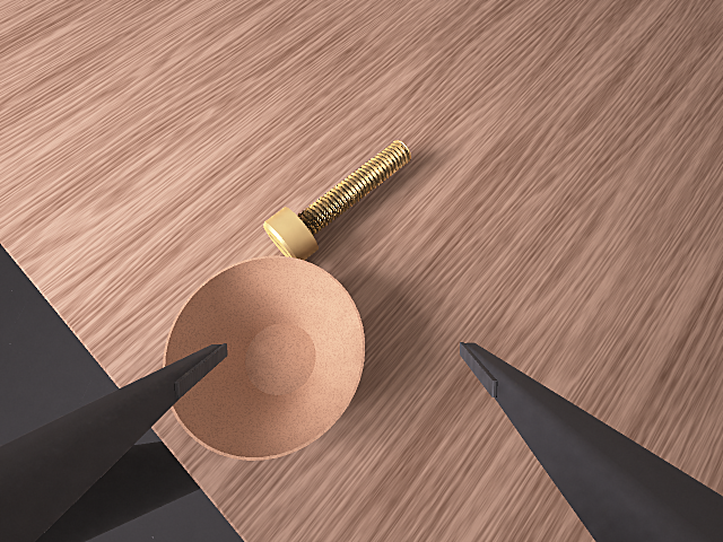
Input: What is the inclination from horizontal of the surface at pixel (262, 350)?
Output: roughly 0 deg
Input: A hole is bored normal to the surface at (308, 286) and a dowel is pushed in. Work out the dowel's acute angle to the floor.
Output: roughly 36 deg
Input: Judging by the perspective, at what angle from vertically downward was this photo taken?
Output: roughly 22 deg
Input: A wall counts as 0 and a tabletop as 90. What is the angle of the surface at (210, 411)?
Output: roughly 37 deg
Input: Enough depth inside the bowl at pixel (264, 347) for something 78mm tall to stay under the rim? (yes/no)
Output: no
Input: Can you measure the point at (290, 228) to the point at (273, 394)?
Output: roughly 108mm
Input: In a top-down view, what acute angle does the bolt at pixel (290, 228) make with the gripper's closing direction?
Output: roughly 42 deg
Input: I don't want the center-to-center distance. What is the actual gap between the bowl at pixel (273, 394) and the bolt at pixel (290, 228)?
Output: roughly 14mm
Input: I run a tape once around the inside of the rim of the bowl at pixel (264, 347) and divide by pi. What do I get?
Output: roughly 109mm
